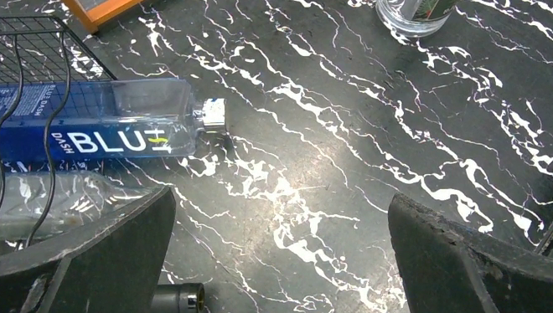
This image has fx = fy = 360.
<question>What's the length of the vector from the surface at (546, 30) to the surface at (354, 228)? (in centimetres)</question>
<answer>35.9</answer>
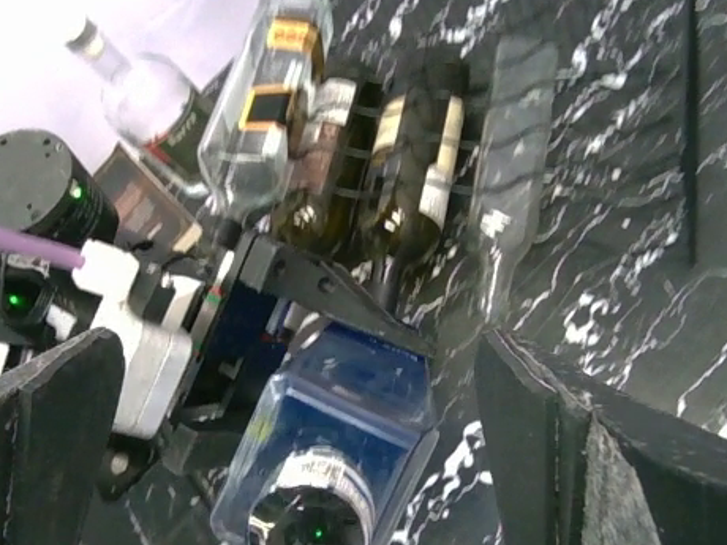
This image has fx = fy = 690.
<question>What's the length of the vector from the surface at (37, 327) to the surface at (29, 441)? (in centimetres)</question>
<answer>28.1</answer>
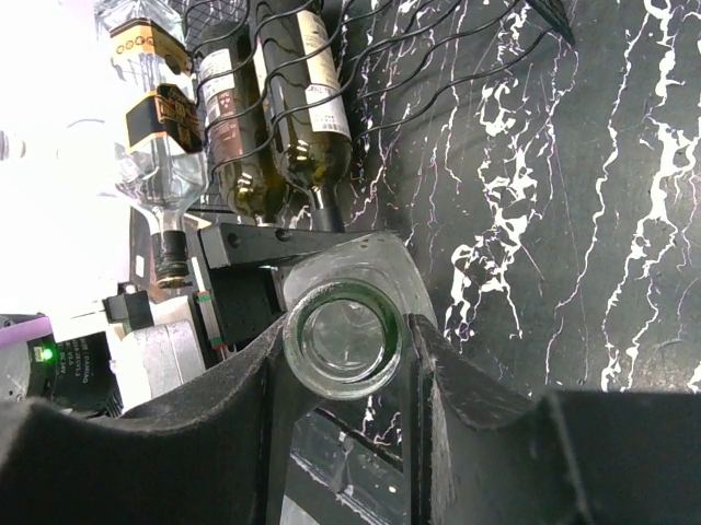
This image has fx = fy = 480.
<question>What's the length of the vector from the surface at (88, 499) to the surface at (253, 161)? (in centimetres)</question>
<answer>46.3</answer>
